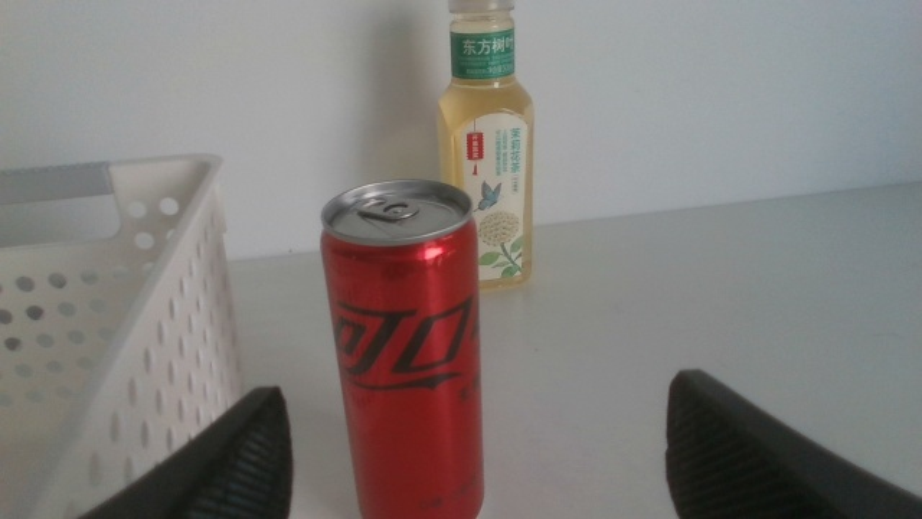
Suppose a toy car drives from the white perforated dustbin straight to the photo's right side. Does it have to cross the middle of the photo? yes
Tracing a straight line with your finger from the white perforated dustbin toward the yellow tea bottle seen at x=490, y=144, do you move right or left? right
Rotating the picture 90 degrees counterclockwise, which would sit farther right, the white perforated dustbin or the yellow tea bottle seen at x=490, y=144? the white perforated dustbin
